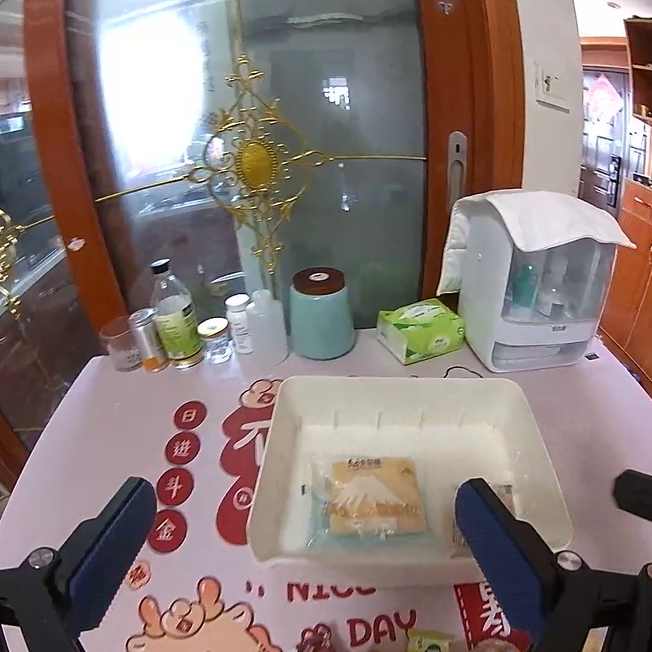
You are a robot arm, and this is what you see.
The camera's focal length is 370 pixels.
**I'm curious how wide the green packet at x=417, y=331 is. [cm] A rough figure will do.**
Roughly 10 cm.

**distance from camera to the green packet at x=417, y=331 in cm? A rough figure will do.**
58 cm.

